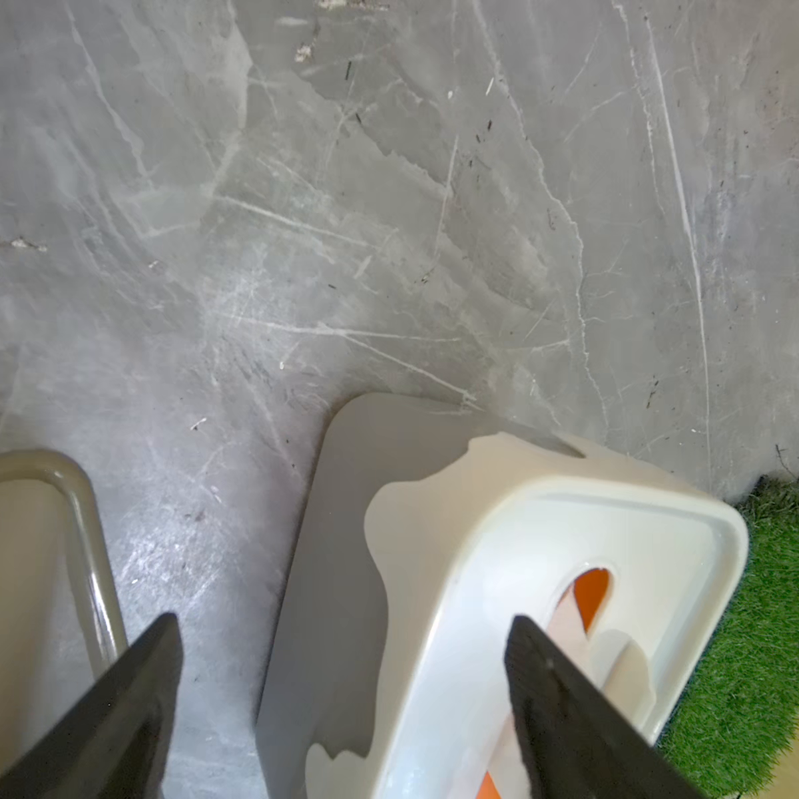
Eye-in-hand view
how much sideways and how much vertical for the gripper to target the white box at column 489, row 525
Reply in plain English.

4.2 centimetres to the right and 0.2 centimetres up, roughly.

what's the forward distance to the olive box at column 72, row 485 from the fingertips along the tool axis
Reply in plain English.

It's 6.6 centimetres.

left or right to line up w/ the olive box at column 72, row 485? Reply in plain English.

That's left.

Given the gripper's current pointing direction, how far ahead of the fingertips is the white box at column 489, row 525? Reply in plain English.

About 3.1 centimetres.

